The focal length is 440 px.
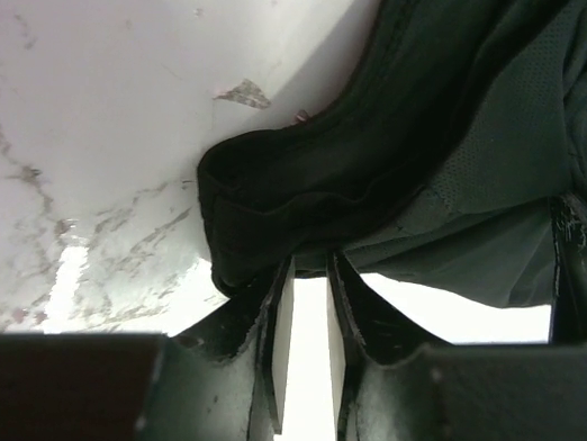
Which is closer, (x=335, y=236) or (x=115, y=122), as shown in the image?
(x=115, y=122)

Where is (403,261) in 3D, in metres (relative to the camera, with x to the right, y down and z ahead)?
(0.043, 0.016, 0.172)

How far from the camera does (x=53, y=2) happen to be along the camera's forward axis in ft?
0.240

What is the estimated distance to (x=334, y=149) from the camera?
125 mm

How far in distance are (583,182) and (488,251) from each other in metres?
0.050

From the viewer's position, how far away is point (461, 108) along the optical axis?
13.4cm

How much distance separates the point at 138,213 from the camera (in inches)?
4.35

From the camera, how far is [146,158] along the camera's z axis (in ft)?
0.332

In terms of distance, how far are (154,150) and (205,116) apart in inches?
0.54

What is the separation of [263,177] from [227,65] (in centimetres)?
3.4

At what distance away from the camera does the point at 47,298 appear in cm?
11.4

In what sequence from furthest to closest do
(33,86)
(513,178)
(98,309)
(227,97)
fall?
(513,178), (98,309), (227,97), (33,86)

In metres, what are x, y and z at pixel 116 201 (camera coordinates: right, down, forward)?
(-0.042, -0.004, 0.105)

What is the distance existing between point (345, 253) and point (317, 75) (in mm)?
67

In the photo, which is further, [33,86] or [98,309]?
[98,309]

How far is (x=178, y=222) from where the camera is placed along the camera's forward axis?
0.119 m

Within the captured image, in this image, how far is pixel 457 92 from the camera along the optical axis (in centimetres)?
13.3

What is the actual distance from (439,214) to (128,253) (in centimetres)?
9.6

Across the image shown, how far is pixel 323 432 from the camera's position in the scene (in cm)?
30.9

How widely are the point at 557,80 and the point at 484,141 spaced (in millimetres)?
32

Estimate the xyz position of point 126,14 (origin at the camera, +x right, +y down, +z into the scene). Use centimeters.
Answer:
(-3.0, -3.8, 8.0)

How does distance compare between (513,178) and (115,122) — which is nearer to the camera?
(115,122)

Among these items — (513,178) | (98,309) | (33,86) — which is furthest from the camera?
(513,178)
